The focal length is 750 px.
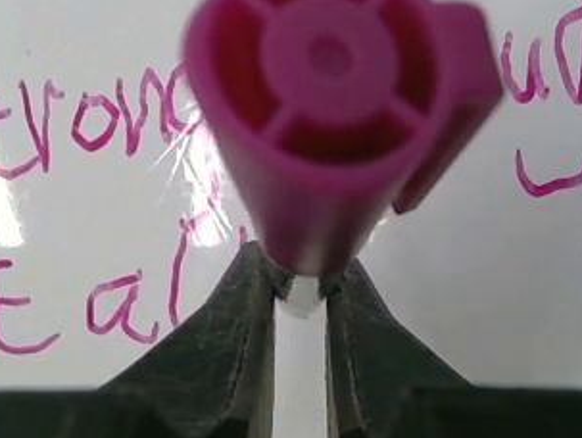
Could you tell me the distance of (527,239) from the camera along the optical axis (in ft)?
0.64

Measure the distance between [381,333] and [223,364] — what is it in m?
0.02

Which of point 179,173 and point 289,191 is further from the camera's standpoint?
point 179,173

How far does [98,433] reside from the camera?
3.7 centimetres

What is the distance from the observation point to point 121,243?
228 mm

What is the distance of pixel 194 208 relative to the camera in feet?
0.72

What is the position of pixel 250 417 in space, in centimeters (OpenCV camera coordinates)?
(-0.4, 2.0, 7.7)

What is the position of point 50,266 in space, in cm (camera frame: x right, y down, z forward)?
(-7.4, 1.4, 23.6)

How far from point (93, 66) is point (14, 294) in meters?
0.08

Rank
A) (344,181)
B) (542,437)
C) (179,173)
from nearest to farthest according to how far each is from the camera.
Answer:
(542,437)
(344,181)
(179,173)

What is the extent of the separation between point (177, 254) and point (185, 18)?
0.07 metres

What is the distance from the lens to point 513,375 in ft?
0.68

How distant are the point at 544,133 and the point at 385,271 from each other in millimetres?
57

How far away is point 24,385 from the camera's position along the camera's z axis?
254mm

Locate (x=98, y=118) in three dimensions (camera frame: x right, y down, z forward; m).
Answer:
(-0.055, -0.029, 0.216)

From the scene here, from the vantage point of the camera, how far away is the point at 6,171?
22.9 cm

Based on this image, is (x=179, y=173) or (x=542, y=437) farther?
(x=179, y=173)

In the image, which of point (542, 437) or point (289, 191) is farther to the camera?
point (289, 191)

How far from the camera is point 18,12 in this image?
212 millimetres

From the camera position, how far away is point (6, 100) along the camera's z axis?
0.22m

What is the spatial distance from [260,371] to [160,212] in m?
0.14

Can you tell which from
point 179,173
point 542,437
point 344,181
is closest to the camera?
point 542,437

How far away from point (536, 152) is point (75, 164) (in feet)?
0.43
